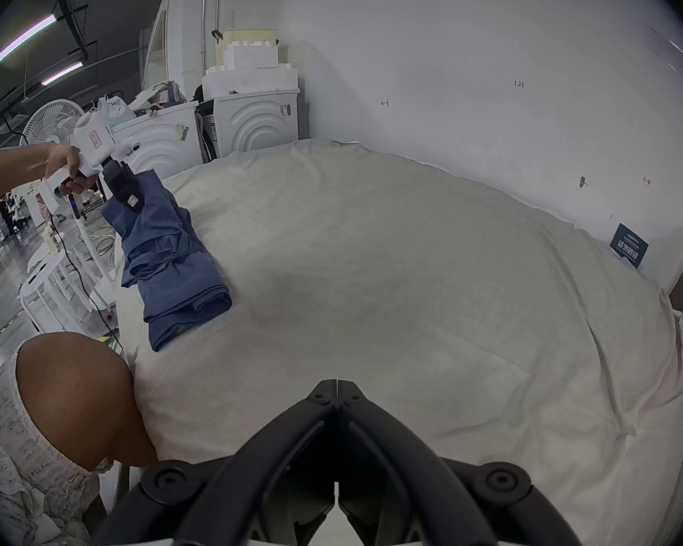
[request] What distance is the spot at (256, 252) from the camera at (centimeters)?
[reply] Close to 41.0 centimeters.
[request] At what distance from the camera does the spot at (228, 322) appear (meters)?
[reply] Estimated at 0.294 meters.
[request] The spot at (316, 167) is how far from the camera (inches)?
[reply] About 31.3 inches from the camera.
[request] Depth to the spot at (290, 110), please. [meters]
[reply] I'd estimate 1.271 meters.
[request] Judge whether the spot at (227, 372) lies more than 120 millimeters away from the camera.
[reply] yes
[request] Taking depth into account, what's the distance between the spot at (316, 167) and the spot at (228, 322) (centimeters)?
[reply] I'd say 66.9 centimeters.
